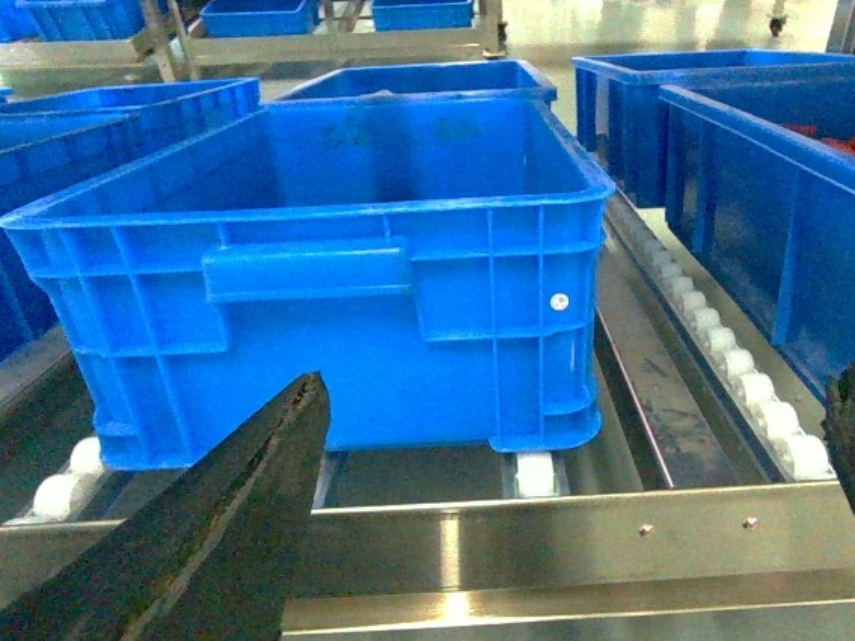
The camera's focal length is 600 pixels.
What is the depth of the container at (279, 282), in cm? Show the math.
Real size ≈ 29.1 cm
Endpoints: (50, 293), (594, 268)
Size in pixels = √((594 − 50)² + (293 − 268)²) = 545 px
Depth = focal length × real size / size in pixels = 600 × 29.1 / 545 = 32.0 cm
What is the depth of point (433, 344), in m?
0.333
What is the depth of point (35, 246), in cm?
30.6
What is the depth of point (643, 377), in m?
0.426
